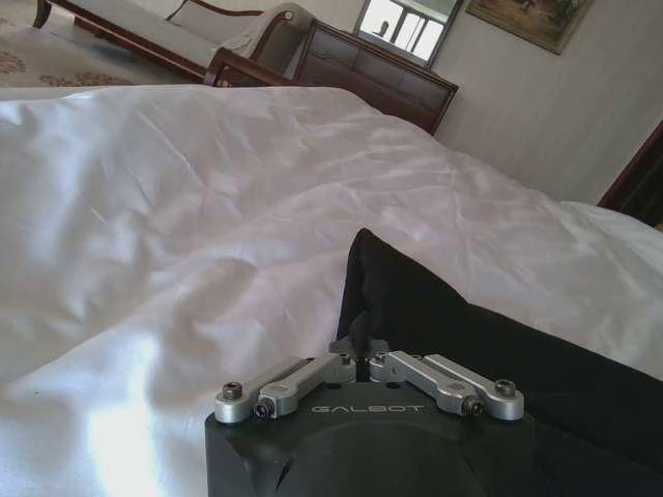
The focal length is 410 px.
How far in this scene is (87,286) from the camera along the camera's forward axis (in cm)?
22.5

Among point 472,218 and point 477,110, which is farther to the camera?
point 477,110

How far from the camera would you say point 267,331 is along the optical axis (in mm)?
255

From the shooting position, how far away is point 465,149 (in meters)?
3.479

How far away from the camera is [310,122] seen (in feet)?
2.564

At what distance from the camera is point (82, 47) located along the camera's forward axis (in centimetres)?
303.2

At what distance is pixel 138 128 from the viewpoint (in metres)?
0.353

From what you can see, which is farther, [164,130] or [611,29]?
[611,29]

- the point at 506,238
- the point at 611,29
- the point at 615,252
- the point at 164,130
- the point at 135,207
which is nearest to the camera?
the point at 135,207

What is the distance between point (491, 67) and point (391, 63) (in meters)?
0.902

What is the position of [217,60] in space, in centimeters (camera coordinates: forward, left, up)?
(166.3, 47.5, 79.4)

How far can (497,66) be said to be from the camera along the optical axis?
321.0 centimetres

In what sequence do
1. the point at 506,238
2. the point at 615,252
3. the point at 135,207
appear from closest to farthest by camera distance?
the point at 135,207, the point at 506,238, the point at 615,252

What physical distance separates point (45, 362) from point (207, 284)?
0.101 m

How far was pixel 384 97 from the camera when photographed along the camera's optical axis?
3006 mm

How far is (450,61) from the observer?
10.682ft

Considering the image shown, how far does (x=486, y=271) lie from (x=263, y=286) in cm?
31.7

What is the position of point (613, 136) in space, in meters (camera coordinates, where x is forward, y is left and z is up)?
(3.250, -2.249, 0.949)

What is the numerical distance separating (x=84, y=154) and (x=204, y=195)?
0.099 meters

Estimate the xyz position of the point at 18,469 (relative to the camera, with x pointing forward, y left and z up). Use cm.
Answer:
(14.5, 11.2, -7.7)

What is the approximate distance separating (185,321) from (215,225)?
13.7 centimetres

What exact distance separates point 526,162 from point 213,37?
9.168ft

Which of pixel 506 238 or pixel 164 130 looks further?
pixel 506 238
